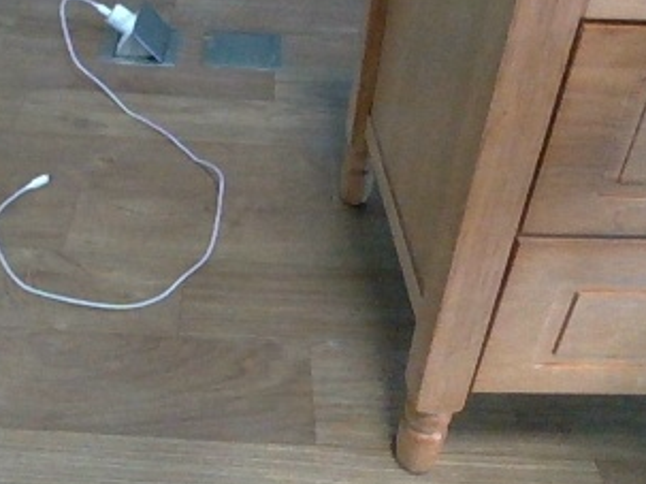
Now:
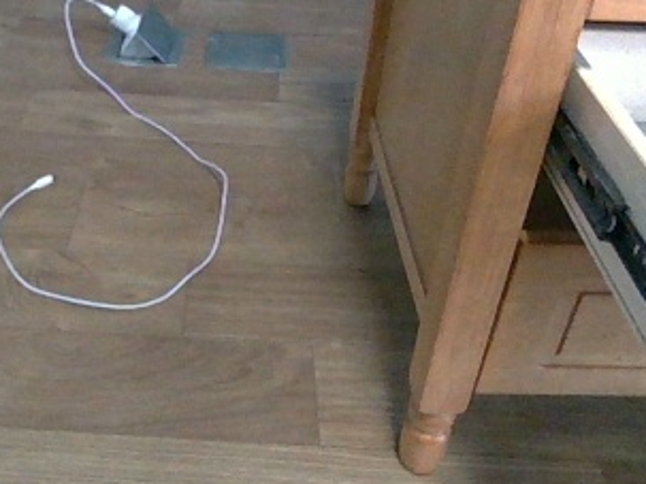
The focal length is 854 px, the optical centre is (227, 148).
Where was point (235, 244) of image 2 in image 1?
[231, 243]
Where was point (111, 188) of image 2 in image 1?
[107, 188]
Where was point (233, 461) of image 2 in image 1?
[229, 461]
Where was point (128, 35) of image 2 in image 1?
[124, 34]
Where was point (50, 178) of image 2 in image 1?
[45, 177]
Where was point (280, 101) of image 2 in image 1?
[276, 100]
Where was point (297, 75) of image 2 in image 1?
[293, 74]
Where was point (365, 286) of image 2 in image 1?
[361, 285]
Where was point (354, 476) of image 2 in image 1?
[351, 475]
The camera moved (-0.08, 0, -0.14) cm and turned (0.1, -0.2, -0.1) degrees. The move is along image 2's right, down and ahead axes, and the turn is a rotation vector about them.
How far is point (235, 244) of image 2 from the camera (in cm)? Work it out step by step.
In image 1: (231, 243)
Lens distortion: small
With the camera's turn undone = (231, 243) rotated by (-0.1, 0.2, 0.1) degrees = (234, 245)
Shift in x = 234 - 235 = -1 px, too small to triangulate
Depth ≈ 95.4 cm
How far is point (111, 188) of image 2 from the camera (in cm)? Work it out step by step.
In image 1: (107, 188)
Lens distortion: small
With the camera's turn undone = (107, 188) rotated by (-0.1, 0.2, 0.1) degrees = (110, 189)
Shift in x = 110 - 111 = -1 px, too small to triangulate
Depth ≈ 103.5 cm
